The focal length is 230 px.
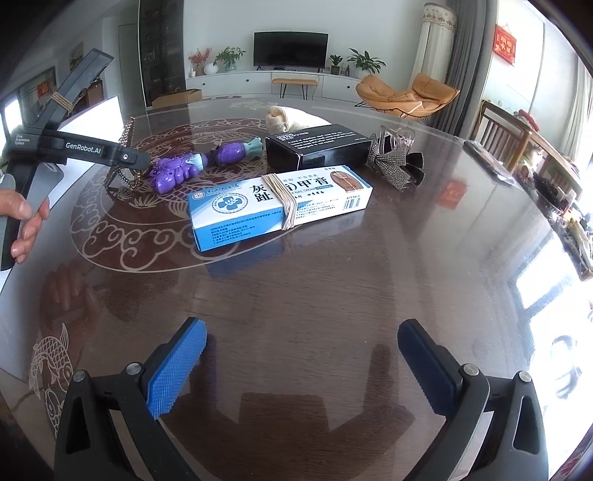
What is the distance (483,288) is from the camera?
0.15 metres

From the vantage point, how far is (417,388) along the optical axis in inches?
3.98

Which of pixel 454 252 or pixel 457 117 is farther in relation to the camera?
pixel 457 117

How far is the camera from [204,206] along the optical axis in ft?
0.46

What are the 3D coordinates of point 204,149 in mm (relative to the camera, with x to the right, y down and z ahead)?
(-127, -140, 261)

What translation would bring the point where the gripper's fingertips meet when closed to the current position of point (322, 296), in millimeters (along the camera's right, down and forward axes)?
(12, -11, 8)

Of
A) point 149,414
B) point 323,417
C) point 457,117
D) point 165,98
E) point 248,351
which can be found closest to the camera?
point 149,414

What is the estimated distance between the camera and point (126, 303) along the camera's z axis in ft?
0.39

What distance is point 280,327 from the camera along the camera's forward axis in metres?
0.12

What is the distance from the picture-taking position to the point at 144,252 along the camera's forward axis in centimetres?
14.7

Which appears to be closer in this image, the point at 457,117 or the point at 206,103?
the point at 206,103

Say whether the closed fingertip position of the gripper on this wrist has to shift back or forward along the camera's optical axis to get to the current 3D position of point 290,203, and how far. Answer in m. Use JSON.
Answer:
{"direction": "forward", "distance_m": 0.023}

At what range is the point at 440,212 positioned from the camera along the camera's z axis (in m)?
0.21

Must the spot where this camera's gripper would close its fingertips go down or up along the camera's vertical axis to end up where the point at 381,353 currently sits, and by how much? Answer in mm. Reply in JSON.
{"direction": "down", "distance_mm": 20}

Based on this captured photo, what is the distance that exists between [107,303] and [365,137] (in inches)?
11.50

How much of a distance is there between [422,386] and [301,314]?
3.05 inches

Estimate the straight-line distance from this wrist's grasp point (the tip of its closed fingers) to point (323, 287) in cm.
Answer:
2.4

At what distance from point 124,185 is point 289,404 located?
28.3 cm

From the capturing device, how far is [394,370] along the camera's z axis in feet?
0.36

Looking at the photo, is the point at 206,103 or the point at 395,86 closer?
the point at 206,103

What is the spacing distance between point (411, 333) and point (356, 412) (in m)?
0.05

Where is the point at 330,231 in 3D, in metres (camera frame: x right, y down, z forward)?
(0.023, -0.018, 0.174)

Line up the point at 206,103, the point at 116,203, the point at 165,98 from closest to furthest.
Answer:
1. the point at 116,203
2. the point at 206,103
3. the point at 165,98

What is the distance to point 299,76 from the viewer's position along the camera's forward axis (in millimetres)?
2039

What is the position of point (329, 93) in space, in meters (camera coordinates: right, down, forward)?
(0.340, -1.889, 2.170)

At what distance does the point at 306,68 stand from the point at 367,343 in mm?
3031

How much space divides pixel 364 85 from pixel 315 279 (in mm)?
2176
